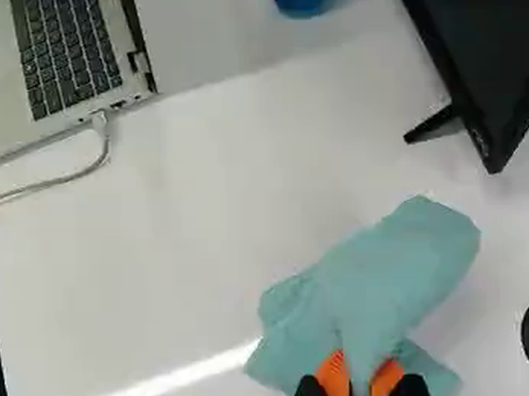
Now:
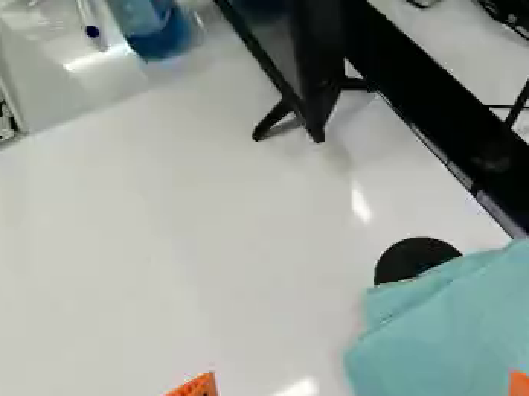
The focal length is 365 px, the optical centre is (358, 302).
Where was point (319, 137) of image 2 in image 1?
[495, 169]
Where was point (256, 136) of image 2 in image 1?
[409, 138]
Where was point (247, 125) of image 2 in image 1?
[400, 123]
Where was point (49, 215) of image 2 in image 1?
[195, 201]
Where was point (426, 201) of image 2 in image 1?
out of view
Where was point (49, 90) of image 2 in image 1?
[182, 40]
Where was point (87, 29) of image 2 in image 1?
out of view
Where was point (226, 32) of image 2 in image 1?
out of view
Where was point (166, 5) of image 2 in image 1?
out of view
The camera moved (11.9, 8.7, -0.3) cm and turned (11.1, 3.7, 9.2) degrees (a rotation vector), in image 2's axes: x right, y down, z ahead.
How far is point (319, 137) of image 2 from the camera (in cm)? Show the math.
Match in image 1: (495, 169)
Lens distortion: small
Corrected for the turn = (495, 169) rotated by (-11.1, -3.7, -9.2) degrees = (447, 230)
Shift in x = 447 - 319 = 128 px
Pixels from centre = 447 - 358 = 89 px
Depth = (focal length * move right - pixels from centre * move ahead) / shift = (365 * 11.9 - 89 * (-0.3)) / 128 = (4343.5 - (-26.7)) / 128 = 4370.2 / 128 = 34.1 cm
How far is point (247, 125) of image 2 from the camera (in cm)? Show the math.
Match in image 1: (400, 123)
Lens distortion: small
Corrected for the turn = (400, 123) rotated by (-11.1, -3.7, -9.2) degrees = (353, 202)
Shift in x = 353 - 247 = 106 px
Pixels from centre = 353 - 358 = -5 px
Depth = (focal length * move right - pixels from centre * move ahead) / shift = (365 * 11.9 - (-5) * (-0.3)) / 106 = (4343.5 - 1.5) / 106 = 4342 / 106 = 41.0 cm
